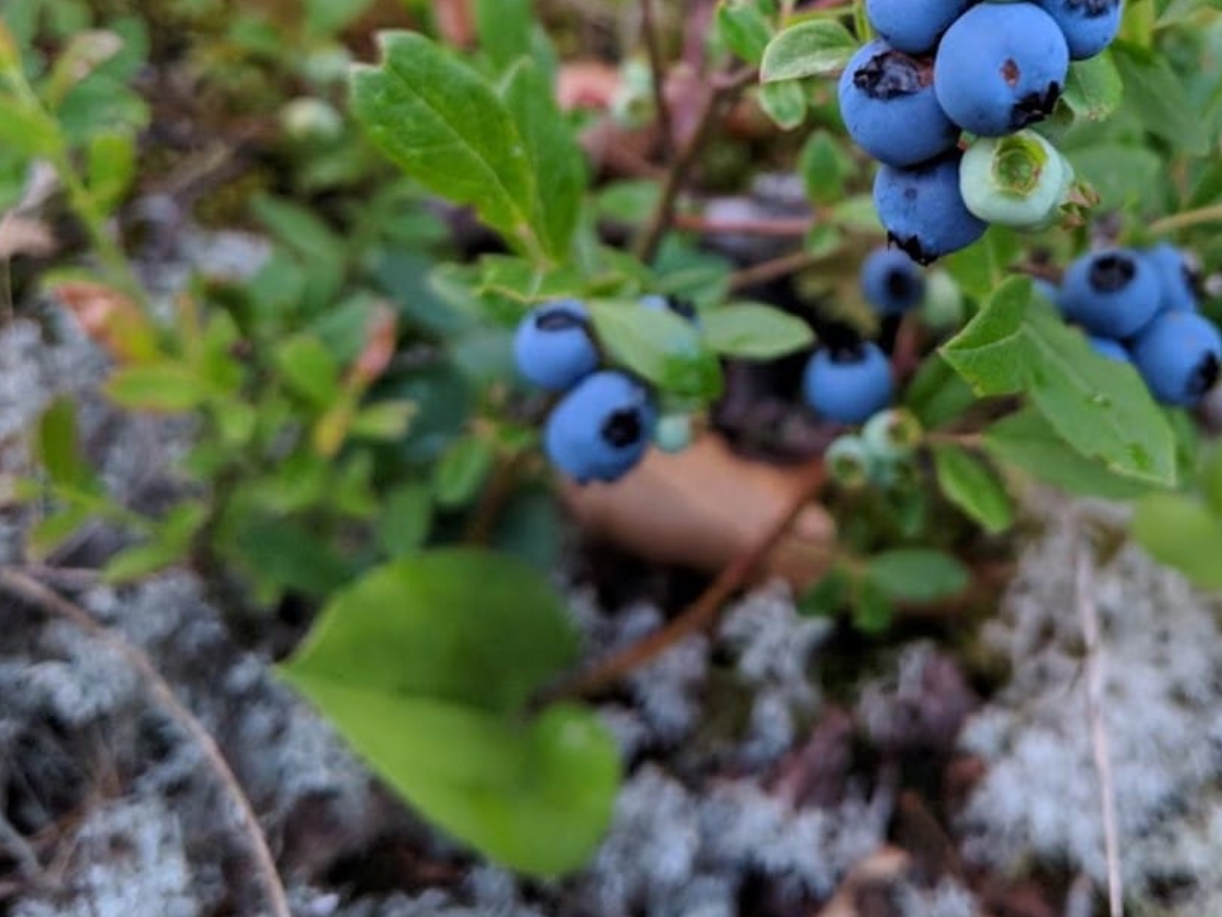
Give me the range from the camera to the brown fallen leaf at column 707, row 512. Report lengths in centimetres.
22.1 cm
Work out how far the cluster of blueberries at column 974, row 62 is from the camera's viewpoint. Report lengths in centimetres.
12.1 cm
